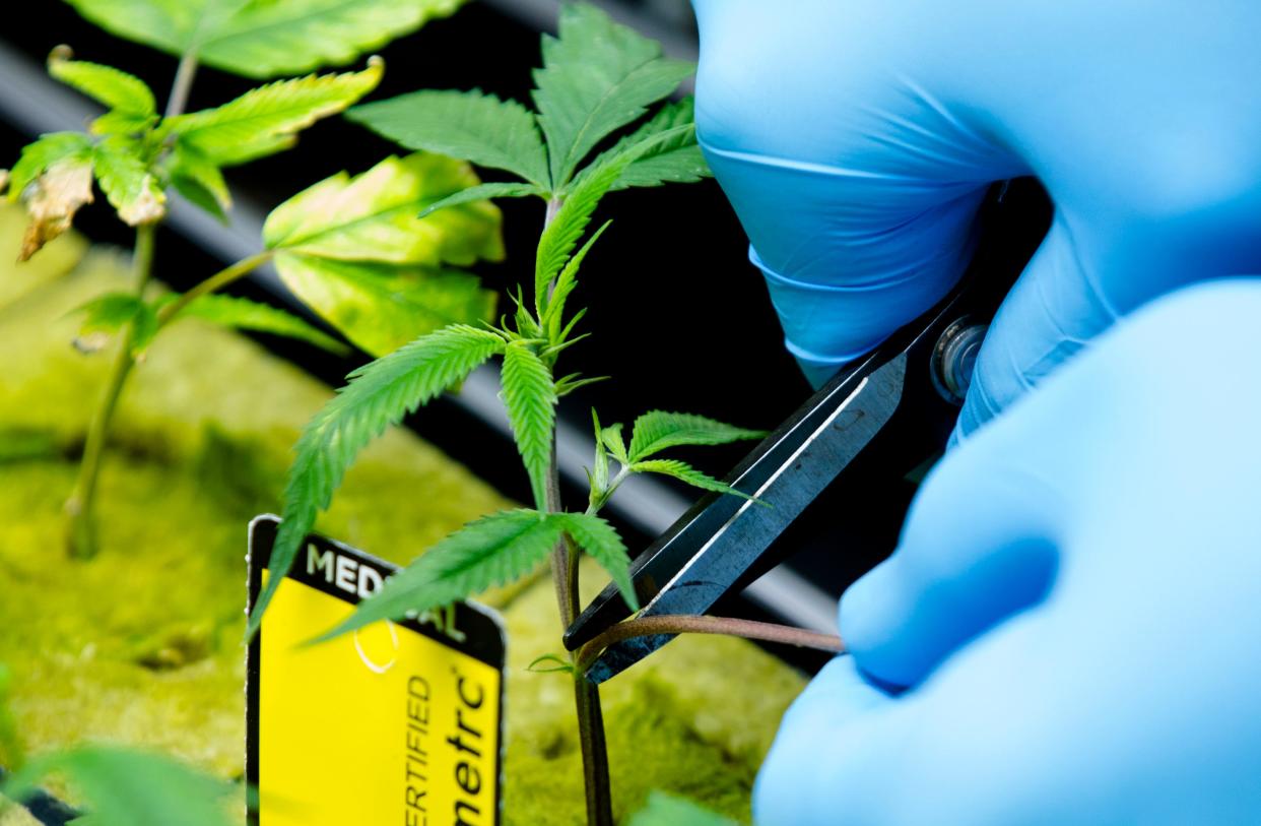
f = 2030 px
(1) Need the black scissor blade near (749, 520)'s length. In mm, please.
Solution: 52 mm
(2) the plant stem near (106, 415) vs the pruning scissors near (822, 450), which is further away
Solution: the plant stem
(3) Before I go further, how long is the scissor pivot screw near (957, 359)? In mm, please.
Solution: 11 mm
